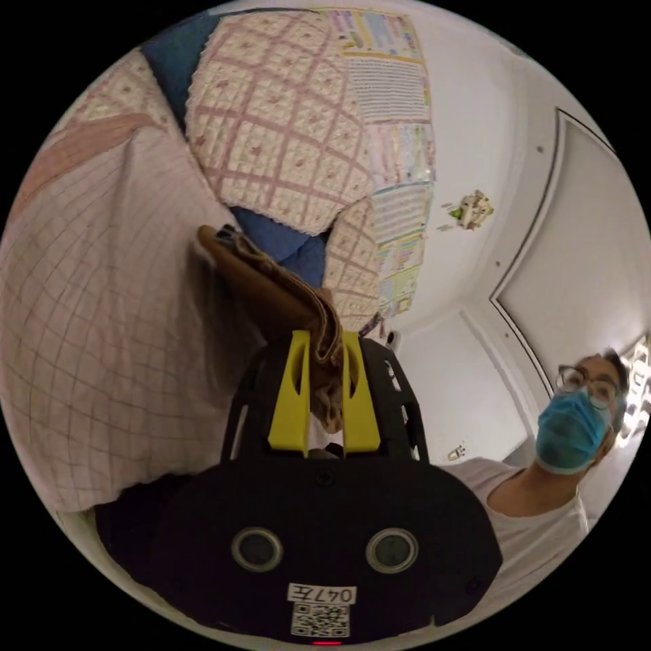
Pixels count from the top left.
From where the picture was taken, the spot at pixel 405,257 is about 293 centimeters away.
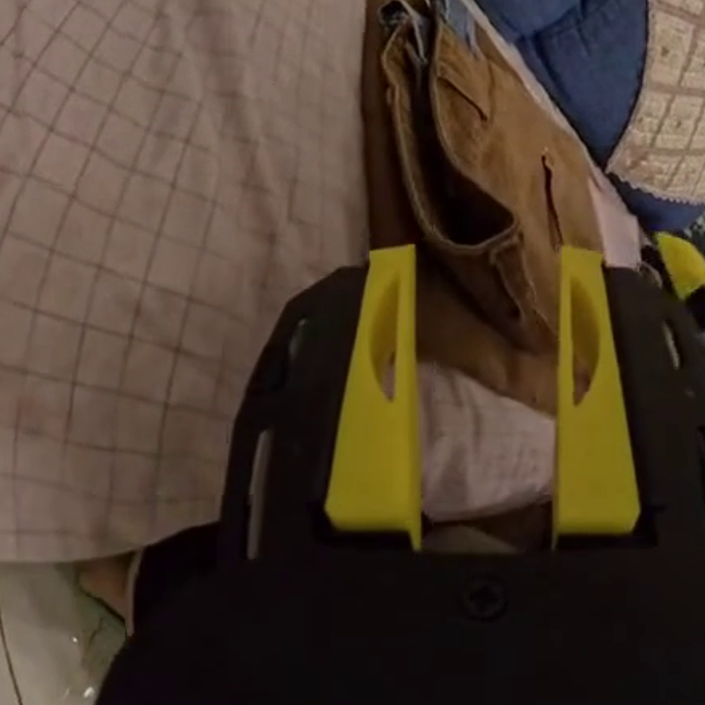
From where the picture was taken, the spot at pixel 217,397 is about 31 centimeters away.
